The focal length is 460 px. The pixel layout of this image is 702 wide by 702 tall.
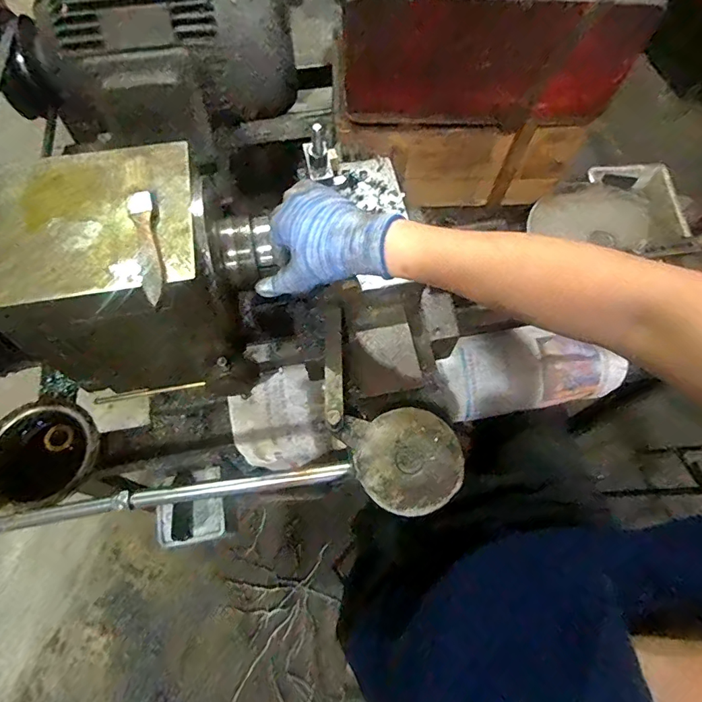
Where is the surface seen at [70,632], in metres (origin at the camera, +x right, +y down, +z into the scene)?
(-0.687, 0.688, 1.133)

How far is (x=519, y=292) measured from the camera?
1.161 feet

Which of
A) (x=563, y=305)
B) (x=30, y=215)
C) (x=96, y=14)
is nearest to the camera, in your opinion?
(x=563, y=305)

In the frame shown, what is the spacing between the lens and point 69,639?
1126 millimetres

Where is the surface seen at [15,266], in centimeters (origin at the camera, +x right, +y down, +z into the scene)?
(-27.1, -6.8, 37.4)

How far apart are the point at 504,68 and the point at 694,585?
569mm

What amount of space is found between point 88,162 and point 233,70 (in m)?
0.276

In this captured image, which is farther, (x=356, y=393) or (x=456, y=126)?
(x=456, y=126)

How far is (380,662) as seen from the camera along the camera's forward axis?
1.709 feet

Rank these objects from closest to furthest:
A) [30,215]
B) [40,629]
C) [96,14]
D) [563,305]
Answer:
[563,305] → [30,215] → [96,14] → [40,629]

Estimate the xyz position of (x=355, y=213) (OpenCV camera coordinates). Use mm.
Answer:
(4, -119, 401)

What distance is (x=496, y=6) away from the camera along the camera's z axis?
486 mm

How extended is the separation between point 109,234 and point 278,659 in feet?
3.626

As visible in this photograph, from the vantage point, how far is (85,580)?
3.859 ft

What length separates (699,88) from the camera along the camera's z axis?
6.649 ft

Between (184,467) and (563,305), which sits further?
(184,467)

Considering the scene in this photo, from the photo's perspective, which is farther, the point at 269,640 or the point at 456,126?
the point at 269,640

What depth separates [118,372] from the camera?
504 millimetres

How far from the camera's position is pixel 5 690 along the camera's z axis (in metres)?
1.006

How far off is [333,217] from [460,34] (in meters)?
0.301

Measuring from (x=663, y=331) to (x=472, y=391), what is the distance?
33.5 cm

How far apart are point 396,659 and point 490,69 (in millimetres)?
696

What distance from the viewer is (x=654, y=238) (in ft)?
1.927
